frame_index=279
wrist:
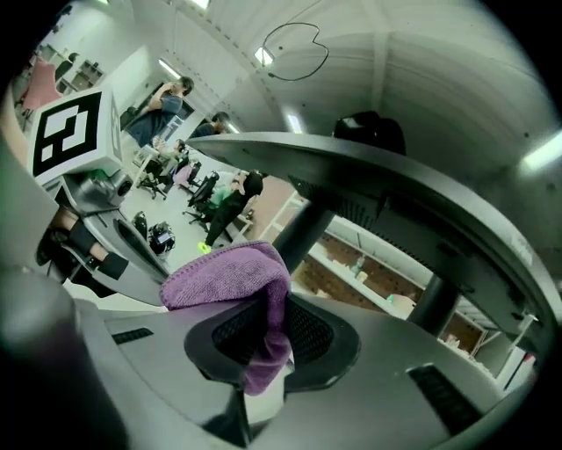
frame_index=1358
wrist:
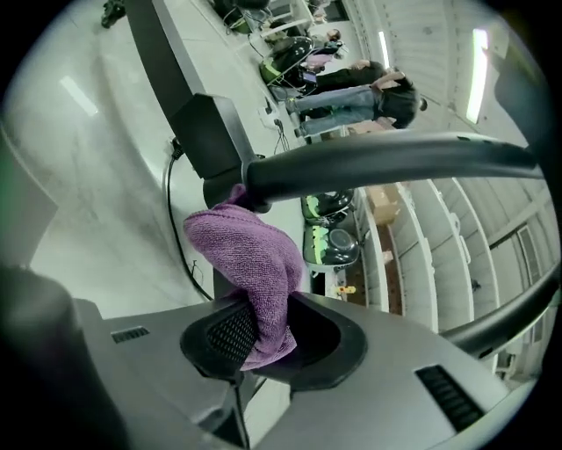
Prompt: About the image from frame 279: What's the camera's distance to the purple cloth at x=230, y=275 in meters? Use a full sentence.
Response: The camera sees the purple cloth at x=230, y=275 at a depth of 0.08 m.

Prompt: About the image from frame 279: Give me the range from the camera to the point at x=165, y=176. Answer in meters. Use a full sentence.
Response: The camera is separated from the point at x=165, y=176 by 1.91 m.

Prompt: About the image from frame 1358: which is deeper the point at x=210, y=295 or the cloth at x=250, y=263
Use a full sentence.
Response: For the point at x=210, y=295 versus the cloth at x=250, y=263, the deeper object is the point at x=210, y=295.

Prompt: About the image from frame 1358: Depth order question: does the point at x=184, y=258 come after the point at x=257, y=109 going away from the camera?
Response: nope

